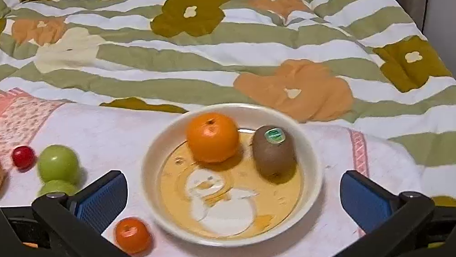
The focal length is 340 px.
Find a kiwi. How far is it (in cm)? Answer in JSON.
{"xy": [272, 147], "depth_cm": 36.7}
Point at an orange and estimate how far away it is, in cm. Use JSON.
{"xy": [212, 135], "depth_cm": 37.7}
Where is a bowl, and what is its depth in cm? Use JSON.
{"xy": [249, 116], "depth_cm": 43.5}
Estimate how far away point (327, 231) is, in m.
0.322
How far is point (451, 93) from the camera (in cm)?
67.1
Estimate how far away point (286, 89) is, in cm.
80.3
